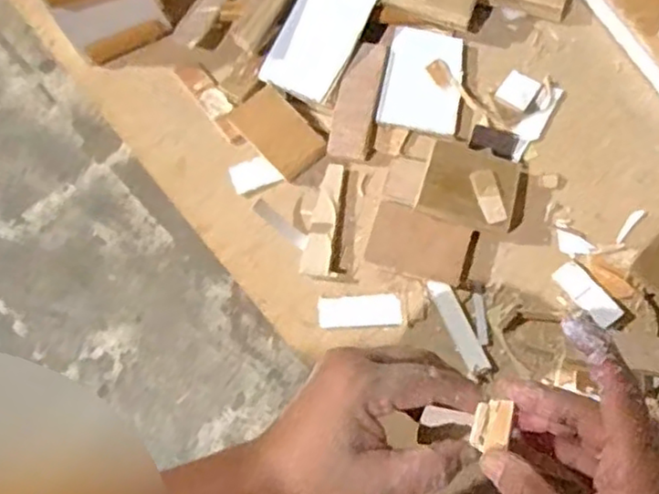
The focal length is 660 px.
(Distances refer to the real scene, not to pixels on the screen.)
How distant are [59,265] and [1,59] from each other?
561 millimetres

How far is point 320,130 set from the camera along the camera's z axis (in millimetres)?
569

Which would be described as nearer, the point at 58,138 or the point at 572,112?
the point at 572,112

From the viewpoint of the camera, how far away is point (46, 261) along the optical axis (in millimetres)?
1572

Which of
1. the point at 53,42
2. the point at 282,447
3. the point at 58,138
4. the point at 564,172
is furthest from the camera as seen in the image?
the point at 58,138

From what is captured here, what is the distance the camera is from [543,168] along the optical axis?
0.53 meters

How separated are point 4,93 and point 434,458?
5.516 ft

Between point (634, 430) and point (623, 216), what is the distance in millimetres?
270

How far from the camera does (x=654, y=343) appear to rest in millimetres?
457

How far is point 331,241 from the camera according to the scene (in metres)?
0.53

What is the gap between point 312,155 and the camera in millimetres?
564

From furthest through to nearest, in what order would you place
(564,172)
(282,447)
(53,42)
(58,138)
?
1. (58,138)
2. (53,42)
3. (564,172)
4. (282,447)

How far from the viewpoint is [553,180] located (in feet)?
1.71

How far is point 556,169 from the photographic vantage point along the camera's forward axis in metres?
0.53

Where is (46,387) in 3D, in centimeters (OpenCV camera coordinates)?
(-56.3, 29.3, 148.5)

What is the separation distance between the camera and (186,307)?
1462 mm

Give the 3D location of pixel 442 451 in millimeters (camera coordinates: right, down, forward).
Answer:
(60, 105, 332)

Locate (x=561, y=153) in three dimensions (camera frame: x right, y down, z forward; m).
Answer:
(0.197, -0.078, 0.531)

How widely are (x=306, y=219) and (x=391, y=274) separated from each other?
0.276 feet

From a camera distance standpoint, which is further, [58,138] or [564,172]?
[58,138]

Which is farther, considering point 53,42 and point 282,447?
point 53,42

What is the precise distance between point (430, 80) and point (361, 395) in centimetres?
32.7

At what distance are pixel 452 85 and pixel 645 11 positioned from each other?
181 mm
